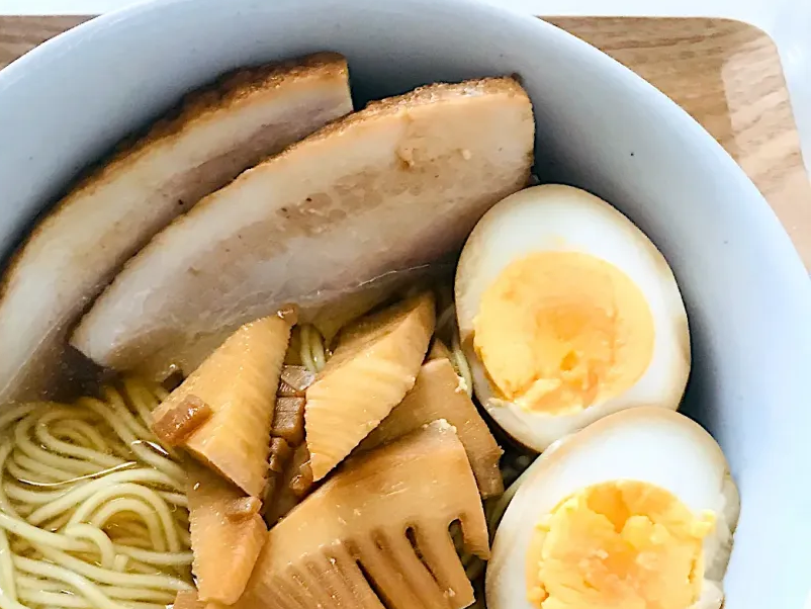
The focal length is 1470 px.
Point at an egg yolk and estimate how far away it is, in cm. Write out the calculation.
Position in the image: (620, 566)
Edges: (528, 587), (703, 548)
Apparent size = sqrt((703 - 528)**2 + (587 - 548)**2) = 179 px
Actual size ~ 3.2 cm
Depth = focal length * actual size / apparent size = 1470 * 3.2 / 179 = 26.3 cm
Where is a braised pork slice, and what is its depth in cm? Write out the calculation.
Position in the image: (317, 222)
Edges: (76, 346), (530, 109)
Apparent size = sqrt((530 - 76)**2 + (346 - 109)**2) = 512 px
Actual size ~ 9.7 cm
Depth = focal length * actual size / apparent size = 1470 * 9.7 / 512 = 27.8 cm
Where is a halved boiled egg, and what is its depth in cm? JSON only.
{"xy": [617, 549], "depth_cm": 26.5}
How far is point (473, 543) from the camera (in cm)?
26.7
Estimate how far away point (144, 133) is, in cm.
27.6
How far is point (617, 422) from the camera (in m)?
0.267
